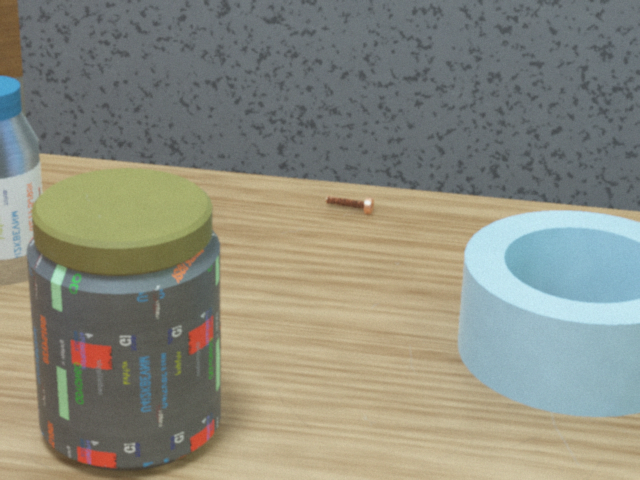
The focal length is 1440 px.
Do you know how wide the jar is?
1. 19.1 centimetres
2. 4.8 centimetres
3. 7.6 centimetres
4. 12.1 centimetres

3. 7.6 centimetres

Seen from the camera, which is farther off, the jar or the bolt?
1. the jar
2. the bolt

2. the bolt

distance the jar at <125, 317> and the roll of tape at <549, 331>
1. 19.0 centimetres
2. 41.6 centimetres

1. 19.0 centimetres

wondering how long the jar is
1. 22.6 centimetres
2. 40.8 centimetres
3. 12.6 centimetres

3. 12.6 centimetres

